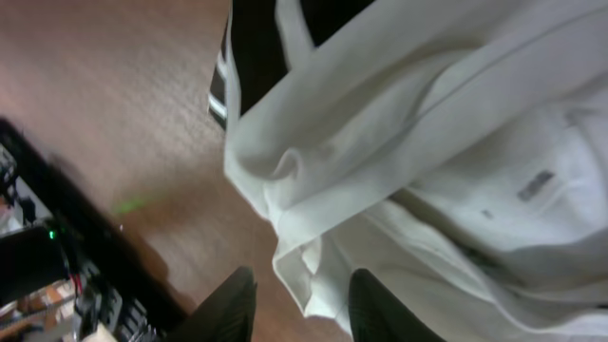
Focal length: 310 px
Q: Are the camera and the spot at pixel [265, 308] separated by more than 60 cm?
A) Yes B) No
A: B)
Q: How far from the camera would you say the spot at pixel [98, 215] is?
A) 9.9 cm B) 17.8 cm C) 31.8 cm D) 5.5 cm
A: C)
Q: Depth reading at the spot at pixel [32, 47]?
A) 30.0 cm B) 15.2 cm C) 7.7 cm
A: A)
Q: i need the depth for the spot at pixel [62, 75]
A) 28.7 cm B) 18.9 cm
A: A)
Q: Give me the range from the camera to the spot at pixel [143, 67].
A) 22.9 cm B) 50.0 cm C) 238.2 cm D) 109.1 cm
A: A)
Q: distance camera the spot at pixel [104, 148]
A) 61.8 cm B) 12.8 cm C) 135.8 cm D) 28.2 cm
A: D)
